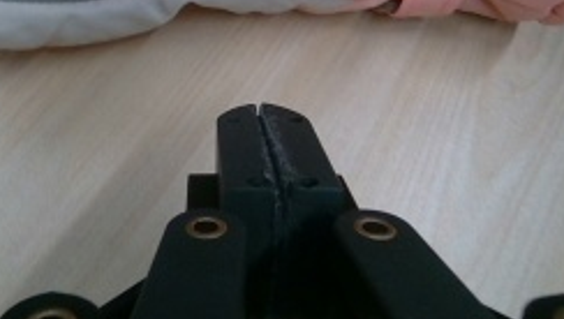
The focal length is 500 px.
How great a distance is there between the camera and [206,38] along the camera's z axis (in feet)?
0.517

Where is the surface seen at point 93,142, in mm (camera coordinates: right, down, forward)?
(-53, -5, 136)

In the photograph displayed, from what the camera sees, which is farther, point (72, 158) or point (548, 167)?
point (548, 167)

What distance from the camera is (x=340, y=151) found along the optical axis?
0.157 meters

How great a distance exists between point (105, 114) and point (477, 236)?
4.57 inches

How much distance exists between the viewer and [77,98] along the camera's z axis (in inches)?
5.48

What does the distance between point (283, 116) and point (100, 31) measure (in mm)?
67

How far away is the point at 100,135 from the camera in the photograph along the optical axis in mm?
138

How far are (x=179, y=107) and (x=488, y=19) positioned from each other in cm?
12.2

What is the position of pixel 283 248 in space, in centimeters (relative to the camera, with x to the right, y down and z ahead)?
(0.0, 1.4, 8.0)

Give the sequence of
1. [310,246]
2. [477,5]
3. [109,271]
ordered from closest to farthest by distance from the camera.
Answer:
[310,246] < [109,271] < [477,5]

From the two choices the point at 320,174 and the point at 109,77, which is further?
the point at 109,77

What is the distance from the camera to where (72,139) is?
135 mm

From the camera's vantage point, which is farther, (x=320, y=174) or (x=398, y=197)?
(x=398, y=197)

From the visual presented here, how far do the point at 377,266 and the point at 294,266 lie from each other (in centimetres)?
1.8

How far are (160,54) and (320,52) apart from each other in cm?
5.3

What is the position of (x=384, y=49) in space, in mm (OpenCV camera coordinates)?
(35, -38, 175)

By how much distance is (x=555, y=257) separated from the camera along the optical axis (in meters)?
0.166

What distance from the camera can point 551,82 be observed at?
0.191 meters

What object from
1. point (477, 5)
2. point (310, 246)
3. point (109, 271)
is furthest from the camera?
point (477, 5)

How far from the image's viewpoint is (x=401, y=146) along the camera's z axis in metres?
0.164

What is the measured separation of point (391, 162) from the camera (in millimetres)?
161

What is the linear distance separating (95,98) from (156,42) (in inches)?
1.04
